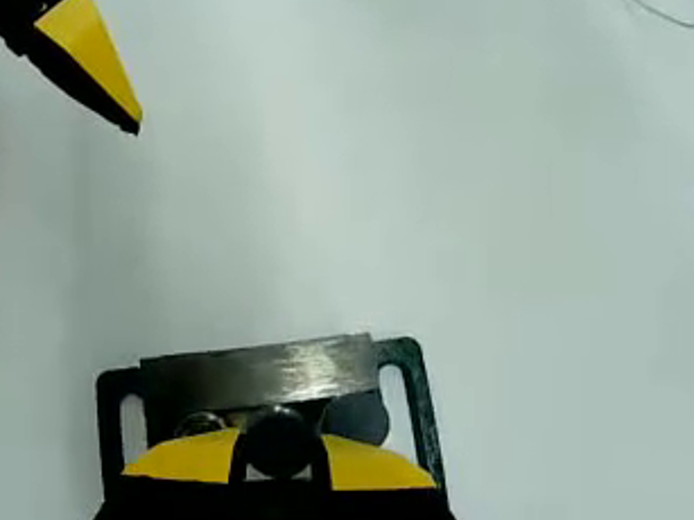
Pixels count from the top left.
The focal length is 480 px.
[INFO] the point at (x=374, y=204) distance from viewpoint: 23.2 cm.
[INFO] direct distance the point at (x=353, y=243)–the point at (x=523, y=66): 17.8 cm.
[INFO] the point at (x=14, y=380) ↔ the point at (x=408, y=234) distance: 19.6 cm.
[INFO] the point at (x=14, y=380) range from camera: 17.2 cm.
